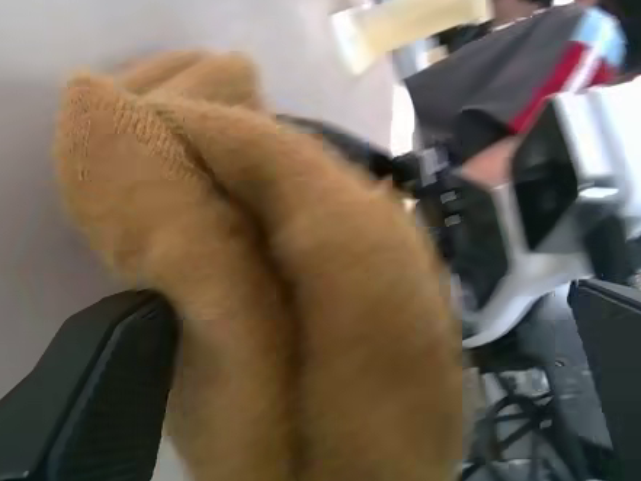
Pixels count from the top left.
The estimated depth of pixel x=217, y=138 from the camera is 9 centimetres.
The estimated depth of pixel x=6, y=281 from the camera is 10 centimetres.
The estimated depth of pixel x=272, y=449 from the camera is 9 centimetres.
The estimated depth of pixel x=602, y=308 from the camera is 9 centimetres.
